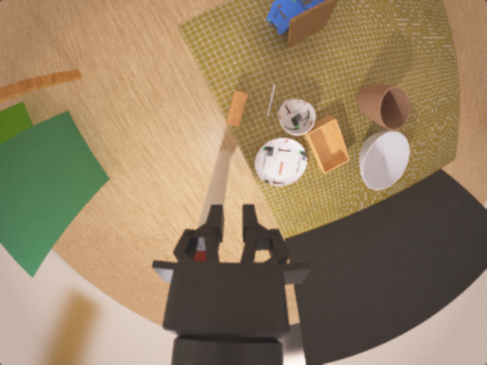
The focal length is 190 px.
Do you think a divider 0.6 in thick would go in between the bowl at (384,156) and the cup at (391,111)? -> yep
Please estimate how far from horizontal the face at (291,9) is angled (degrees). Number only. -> 0
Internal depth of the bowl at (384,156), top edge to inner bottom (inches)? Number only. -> 2.9
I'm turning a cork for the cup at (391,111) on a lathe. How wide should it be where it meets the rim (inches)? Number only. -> 3.6
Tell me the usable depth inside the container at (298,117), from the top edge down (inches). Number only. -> 1.6
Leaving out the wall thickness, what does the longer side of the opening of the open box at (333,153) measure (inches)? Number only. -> 4.6
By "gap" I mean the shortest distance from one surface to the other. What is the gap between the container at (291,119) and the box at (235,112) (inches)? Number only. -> 3.0
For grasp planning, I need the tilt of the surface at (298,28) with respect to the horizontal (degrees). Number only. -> 74
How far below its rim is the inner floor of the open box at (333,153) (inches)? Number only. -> 1.5
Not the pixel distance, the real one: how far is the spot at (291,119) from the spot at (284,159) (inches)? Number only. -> 4.2
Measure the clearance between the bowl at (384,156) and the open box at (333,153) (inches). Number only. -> 1.1
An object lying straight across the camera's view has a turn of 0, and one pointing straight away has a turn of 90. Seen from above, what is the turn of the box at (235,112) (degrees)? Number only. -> 74
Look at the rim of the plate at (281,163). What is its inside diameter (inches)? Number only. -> 5.3
